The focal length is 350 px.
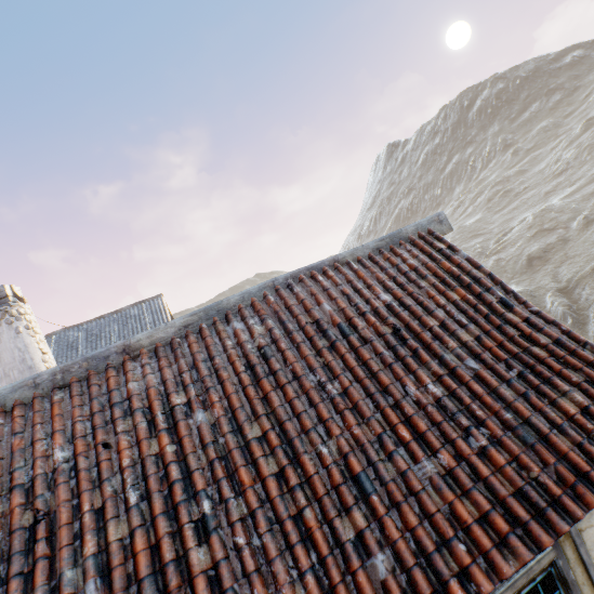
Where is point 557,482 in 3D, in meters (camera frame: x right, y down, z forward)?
(2.39, 1.70, 3.20)

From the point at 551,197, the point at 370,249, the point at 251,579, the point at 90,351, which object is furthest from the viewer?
the point at 551,197

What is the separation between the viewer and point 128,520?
3202 mm

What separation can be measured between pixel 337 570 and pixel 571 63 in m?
105

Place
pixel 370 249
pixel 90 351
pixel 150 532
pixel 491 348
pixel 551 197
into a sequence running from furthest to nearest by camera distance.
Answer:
1. pixel 551 197
2. pixel 90 351
3. pixel 370 249
4. pixel 491 348
5. pixel 150 532

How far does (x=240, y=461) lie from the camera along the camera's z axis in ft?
11.4

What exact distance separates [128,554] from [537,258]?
38.3 m

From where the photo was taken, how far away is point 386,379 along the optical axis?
4006 millimetres

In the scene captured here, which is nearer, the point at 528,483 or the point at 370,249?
the point at 528,483

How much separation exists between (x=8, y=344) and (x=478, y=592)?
7531mm

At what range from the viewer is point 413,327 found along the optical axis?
4491mm

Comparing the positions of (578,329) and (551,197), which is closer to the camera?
(578,329)

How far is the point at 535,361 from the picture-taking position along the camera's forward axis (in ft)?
13.4

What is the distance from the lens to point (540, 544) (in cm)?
286

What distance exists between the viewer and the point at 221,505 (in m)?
3.25

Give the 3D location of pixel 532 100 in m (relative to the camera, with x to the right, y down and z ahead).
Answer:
(51.51, -42.94, 75.28)

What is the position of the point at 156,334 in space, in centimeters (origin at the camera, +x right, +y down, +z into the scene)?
(-186, 50, 458)

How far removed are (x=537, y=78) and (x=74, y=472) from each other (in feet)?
346

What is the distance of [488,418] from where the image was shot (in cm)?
363

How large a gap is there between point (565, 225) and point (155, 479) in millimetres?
42158

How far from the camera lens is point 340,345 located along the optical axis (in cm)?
434

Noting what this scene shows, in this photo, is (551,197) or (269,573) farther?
(551,197)

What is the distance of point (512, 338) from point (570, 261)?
32120mm
